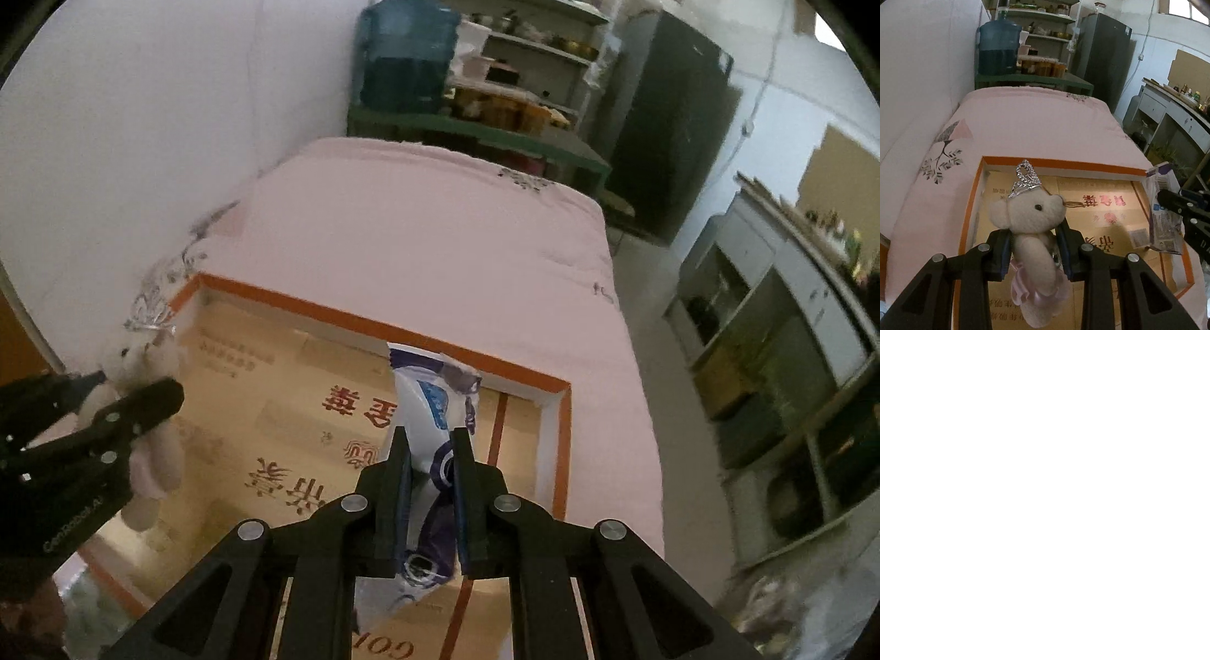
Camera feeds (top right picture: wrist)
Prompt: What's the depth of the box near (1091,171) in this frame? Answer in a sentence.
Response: It's about 23.8 centimetres away.

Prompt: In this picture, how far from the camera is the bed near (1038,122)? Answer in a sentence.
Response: The depth is 37.5 centimetres.

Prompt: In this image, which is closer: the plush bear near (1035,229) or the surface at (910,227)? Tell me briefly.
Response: Going with the plush bear near (1035,229).

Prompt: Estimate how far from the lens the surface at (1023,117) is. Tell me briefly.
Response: Roughly 38.0 centimetres.

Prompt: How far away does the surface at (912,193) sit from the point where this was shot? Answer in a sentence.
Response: The camera is 17.0 centimetres from the surface at (912,193).

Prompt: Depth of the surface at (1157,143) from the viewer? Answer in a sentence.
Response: The depth is 116.3 centimetres.

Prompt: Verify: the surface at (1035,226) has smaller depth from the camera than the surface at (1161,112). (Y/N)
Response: Y

